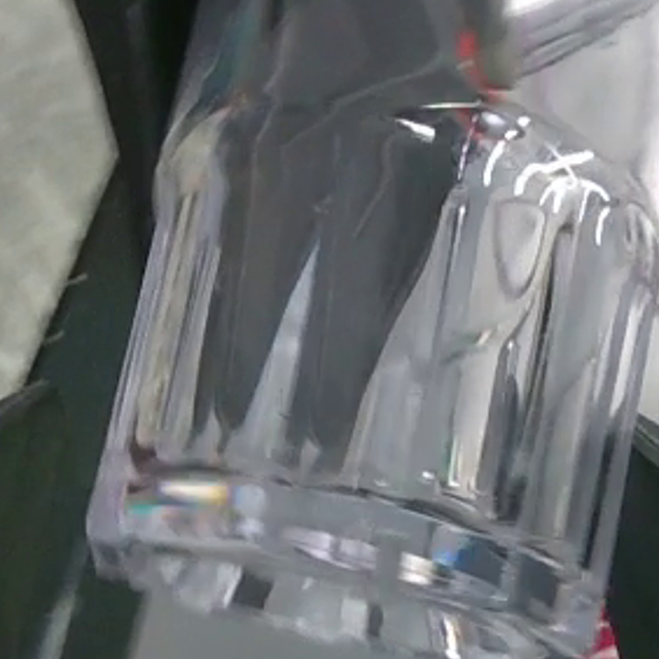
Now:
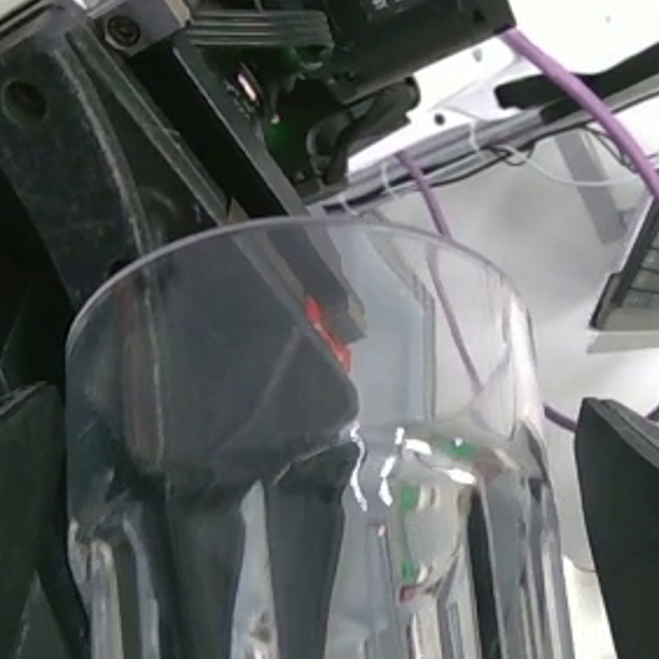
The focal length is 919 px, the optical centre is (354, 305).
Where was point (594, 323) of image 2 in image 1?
out of view
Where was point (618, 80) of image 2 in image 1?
out of view
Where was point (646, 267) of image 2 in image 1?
out of view
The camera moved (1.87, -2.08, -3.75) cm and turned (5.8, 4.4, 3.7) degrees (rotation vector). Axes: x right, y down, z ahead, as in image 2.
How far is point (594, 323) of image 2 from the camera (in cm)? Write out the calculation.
Match in image 1: out of view, so can't triangulate
Depth ~ 78.2 cm
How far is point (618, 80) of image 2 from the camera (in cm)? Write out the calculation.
Match in image 1: out of view, so can't triangulate
Depth ~ 46.0 cm
